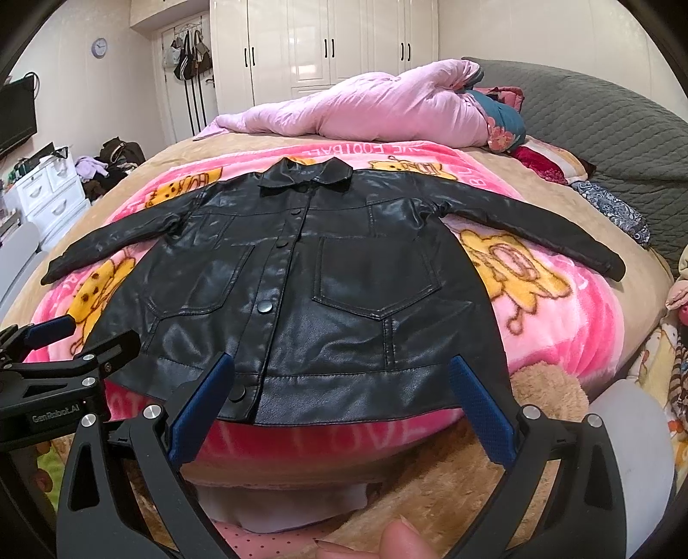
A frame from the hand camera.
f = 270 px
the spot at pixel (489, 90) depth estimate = 109.3 centimeters
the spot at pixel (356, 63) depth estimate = 198.5 centimeters
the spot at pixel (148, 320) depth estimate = 23.0 centimeters
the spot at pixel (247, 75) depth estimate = 189.2 centimeters
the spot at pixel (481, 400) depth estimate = 7.8 centimeters
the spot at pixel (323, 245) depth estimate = 32.9 centimeters
